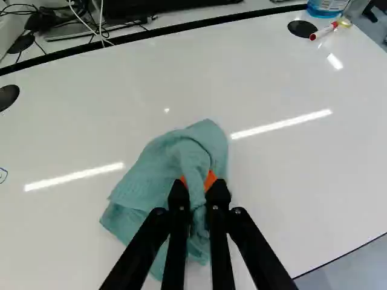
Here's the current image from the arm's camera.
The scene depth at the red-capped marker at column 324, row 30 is 15.3 inches.
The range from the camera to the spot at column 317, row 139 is 10.8 inches.
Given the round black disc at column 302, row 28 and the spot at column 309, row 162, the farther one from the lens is the round black disc at column 302, row 28.
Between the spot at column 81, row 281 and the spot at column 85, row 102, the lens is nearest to the spot at column 81, row 281.
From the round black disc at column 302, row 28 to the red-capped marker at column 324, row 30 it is 2.3 inches.
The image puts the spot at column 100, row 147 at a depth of 10.9 inches.
